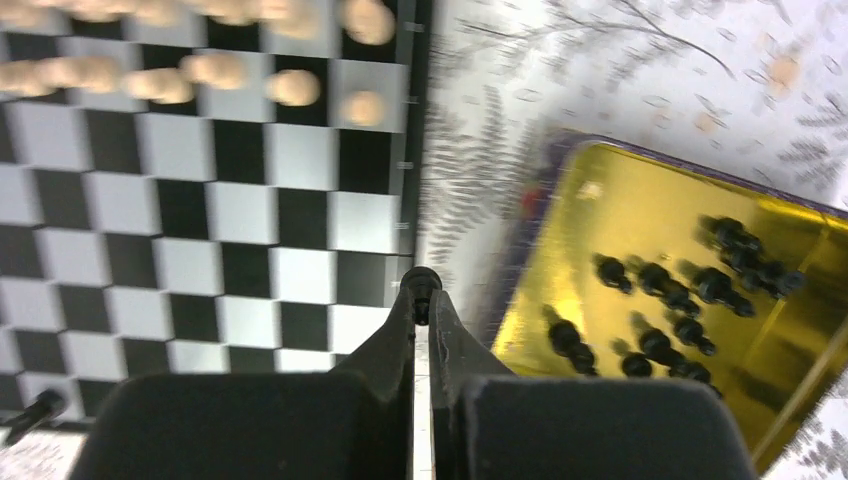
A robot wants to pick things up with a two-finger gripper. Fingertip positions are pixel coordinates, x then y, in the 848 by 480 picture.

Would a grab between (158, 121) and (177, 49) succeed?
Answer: Yes

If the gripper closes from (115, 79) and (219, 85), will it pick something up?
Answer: No

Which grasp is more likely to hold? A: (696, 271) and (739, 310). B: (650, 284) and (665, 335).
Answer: A

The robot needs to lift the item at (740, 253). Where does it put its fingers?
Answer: [[700, 270], [713, 319]]

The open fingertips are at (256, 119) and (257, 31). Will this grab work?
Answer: No

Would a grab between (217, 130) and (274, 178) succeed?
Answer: No

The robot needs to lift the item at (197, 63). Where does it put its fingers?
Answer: [[196, 42], [248, 101]]

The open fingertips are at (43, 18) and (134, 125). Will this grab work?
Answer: Yes

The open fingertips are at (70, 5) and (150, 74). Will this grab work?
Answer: No

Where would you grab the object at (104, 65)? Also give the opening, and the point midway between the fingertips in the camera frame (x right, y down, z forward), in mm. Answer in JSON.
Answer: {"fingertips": [[86, 33], [100, 113]], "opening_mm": 35, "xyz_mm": [-155, -79, 199]}

